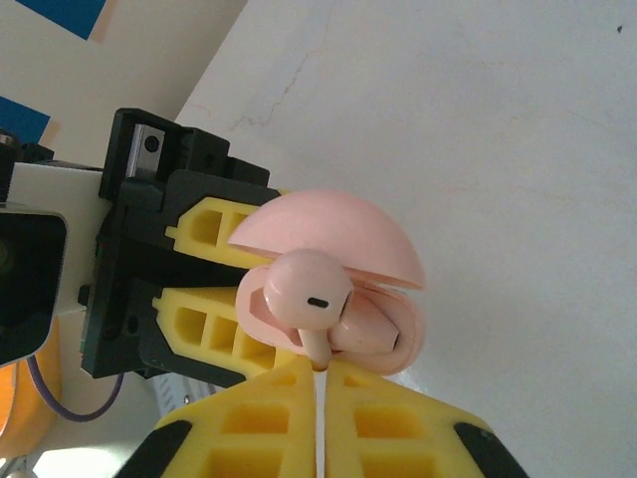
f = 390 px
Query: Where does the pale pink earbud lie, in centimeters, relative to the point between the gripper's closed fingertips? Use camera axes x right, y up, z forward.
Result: (-0.3, 2.4, -1.6)
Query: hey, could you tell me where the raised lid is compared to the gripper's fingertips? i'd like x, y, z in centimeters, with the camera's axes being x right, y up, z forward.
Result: (0.1, 3.5, -1.5)
